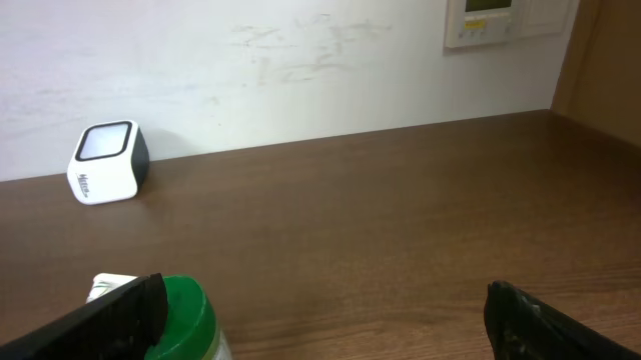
Is point column 347, row 194 located more distant from the camera compared to point column 28, row 124? Reply YES or NO.
NO
Which of point column 356, row 283 and point column 217, row 164 is at the greater distance from the camera? Reply in plain English.
Of point column 356, row 283 and point column 217, row 164, the camera is farther from point column 217, row 164.
Determine the distance from point column 590, row 228 to point column 217, row 164. Answer in cm. Reply in plain English.
Measured in 3D, the distance from point column 590, row 228 to point column 217, row 164 is 53.5 cm.
Quick one: depth of point column 452, row 211 in cm? Reply in plain English.
Point column 452, row 211 appears at a camera distance of 40.2 cm.
